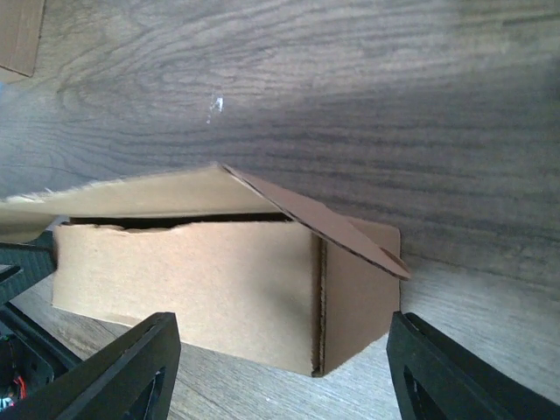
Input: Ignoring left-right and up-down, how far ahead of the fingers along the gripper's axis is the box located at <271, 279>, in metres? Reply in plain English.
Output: Counting only the direction the gripper points, the box located at <271, 279> is ahead of the jaw tips by 0.023 metres.
